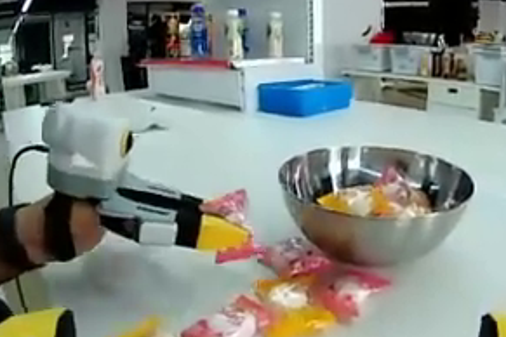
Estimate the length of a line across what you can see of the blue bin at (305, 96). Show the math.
True size ≈ 32.3 cm
Edges: (258, 98), (352, 98)
Size in pixels = 352 - 258 = 94 px
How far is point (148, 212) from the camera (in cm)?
28.8
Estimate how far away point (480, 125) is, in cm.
95.8
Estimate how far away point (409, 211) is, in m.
0.34
